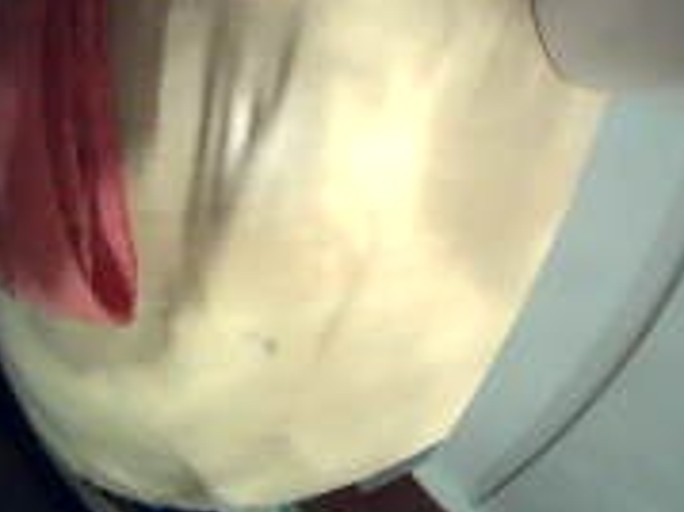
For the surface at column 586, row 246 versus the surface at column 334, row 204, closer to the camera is the surface at column 334, row 204.
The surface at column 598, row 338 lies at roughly 22.1 inches from the camera.
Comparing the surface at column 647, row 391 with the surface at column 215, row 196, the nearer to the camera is the surface at column 215, row 196.
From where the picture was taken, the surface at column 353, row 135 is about 4.3 inches away.
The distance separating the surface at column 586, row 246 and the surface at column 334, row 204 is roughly 28.3 inches.
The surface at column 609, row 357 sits 21.2 inches from the camera.
